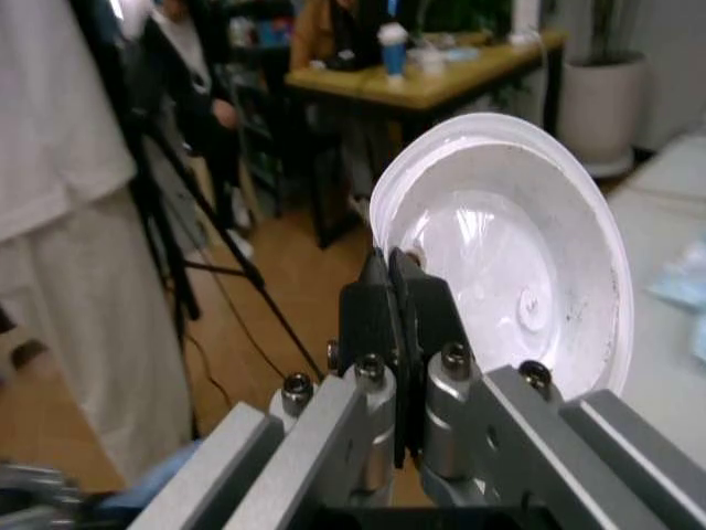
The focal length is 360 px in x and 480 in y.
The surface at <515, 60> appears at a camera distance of 125.8 cm.
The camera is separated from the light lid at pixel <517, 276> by 14.6 cm.
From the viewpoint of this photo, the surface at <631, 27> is 203.6 cm away.
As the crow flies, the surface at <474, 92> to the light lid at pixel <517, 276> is 118.5 cm.
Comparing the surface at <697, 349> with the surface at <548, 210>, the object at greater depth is the surface at <697, 349>.
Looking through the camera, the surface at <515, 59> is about 125.8 cm away.
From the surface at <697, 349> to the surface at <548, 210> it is 24.2 cm.
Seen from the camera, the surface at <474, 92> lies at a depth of 118.9 cm.
